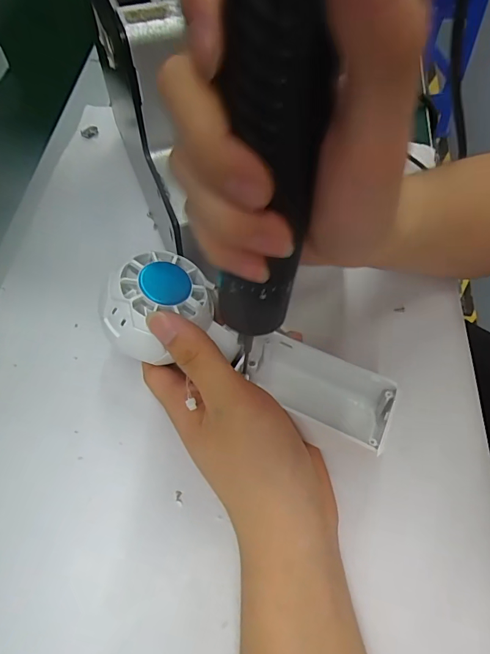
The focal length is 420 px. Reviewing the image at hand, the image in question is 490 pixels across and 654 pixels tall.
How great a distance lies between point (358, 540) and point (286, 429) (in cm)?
9.0

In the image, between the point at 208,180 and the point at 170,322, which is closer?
the point at 208,180

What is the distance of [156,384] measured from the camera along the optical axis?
0.803 feet

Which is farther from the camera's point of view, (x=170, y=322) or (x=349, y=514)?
(x=349, y=514)

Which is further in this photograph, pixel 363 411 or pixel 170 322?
pixel 363 411

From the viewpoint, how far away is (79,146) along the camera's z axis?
36.8cm

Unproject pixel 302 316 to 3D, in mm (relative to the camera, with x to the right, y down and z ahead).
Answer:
(40, -7, 294)

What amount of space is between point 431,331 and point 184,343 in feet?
0.608

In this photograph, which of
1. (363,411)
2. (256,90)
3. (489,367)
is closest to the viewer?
(256,90)

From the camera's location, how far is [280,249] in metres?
0.149

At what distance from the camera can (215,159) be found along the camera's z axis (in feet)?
0.436

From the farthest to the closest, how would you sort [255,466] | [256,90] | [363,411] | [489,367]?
[489,367] → [363,411] → [255,466] → [256,90]

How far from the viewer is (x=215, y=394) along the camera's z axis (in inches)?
7.76

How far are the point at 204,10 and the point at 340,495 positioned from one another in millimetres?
235

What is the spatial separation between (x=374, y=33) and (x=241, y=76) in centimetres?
4.9

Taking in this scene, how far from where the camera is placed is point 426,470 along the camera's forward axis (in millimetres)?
261

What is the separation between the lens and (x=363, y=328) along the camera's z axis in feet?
0.965

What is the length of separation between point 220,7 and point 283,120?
3.6 centimetres

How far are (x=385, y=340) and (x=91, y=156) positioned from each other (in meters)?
0.288

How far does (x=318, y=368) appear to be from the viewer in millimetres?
245

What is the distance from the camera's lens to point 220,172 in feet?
0.441

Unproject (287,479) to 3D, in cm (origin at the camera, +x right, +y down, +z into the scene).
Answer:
(1.8, 6.6, 18.3)

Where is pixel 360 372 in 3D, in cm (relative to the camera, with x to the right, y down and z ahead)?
(6.2, 2.5, 22.9)
